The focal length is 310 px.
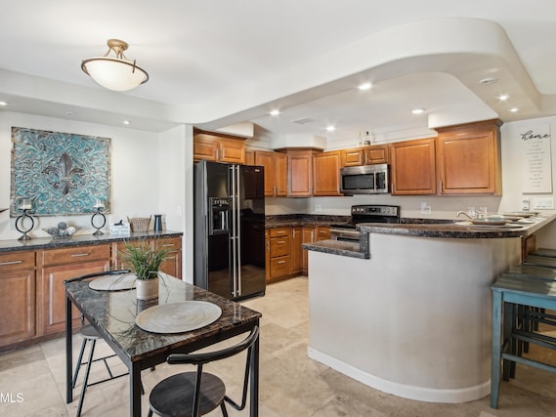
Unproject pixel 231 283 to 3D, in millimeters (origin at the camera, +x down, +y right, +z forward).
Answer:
(979, -615, 3967)

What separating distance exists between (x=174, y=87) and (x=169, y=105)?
59 cm

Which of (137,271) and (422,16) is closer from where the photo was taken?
(137,271)

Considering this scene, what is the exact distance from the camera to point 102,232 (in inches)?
142

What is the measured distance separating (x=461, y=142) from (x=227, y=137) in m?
3.07

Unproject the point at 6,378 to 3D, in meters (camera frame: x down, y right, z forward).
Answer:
(1.29, -2.06, 2.24)

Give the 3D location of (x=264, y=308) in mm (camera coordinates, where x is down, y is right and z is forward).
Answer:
(1255, -177, 3856)

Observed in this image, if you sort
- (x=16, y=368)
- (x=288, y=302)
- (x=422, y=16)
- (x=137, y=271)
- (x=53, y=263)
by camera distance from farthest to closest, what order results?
(x=288, y=302) → (x=53, y=263) → (x=16, y=368) → (x=422, y=16) → (x=137, y=271)

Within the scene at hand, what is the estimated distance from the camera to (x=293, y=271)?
209 inches

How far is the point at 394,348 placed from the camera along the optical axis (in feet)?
7.06

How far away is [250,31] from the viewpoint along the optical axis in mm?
2130

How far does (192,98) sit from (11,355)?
9.85 ft

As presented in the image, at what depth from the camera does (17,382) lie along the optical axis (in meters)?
2.19

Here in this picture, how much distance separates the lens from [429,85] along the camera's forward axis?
10.3ft

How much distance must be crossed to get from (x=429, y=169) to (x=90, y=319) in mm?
4230

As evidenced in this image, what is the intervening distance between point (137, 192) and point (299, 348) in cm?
279

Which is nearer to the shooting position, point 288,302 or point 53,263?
point 53,263

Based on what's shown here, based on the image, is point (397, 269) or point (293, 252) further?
point (293, 252)

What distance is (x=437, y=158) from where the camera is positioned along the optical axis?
418cm

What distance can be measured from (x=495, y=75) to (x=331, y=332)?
2329 mm

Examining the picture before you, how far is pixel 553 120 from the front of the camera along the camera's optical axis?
3664 mm

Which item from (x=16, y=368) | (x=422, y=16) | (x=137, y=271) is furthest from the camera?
(x=16, y=368)

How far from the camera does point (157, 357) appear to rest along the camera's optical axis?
3.65 ft
